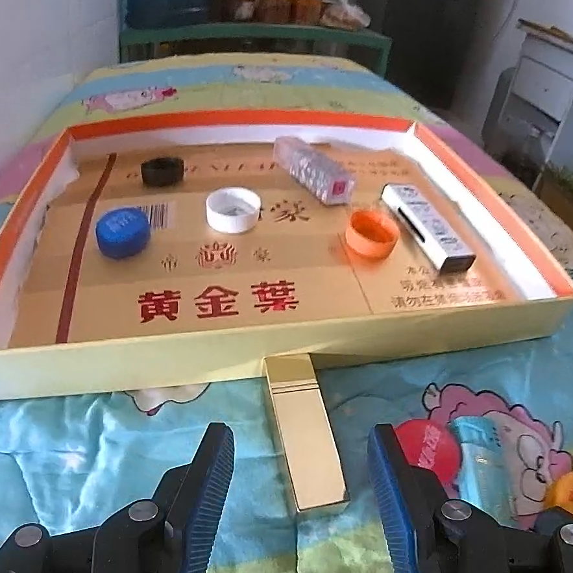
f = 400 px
Q1. If the black cap at <162, 172> drifted to the left in the image, would it gain clearance from the orange cap at <373, 234>?
A1. yes

Q2. Would the left-right distance between the white cap at <233, 210> and the blue cap at <123, 233> start shrinking if the white cap at <233, 210> rolled toward the right of the picture?
A2. no

Q3. To blur out the orange cap at <373, 234> for privacy, which half of the image should I blur, right or left?
A3. right

